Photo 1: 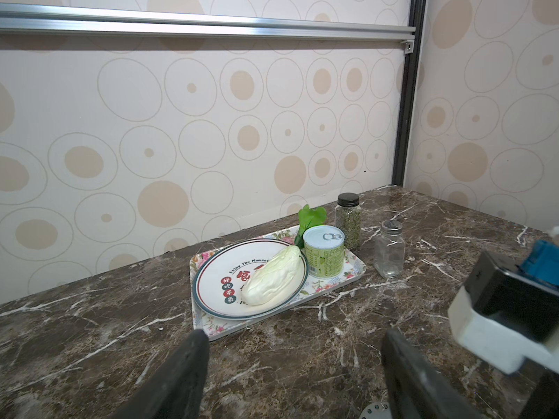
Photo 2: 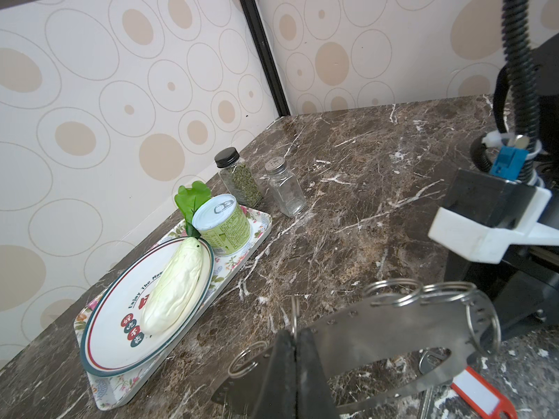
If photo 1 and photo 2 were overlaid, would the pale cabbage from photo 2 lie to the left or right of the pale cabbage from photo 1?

left

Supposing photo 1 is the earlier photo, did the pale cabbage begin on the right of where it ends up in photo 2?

yes

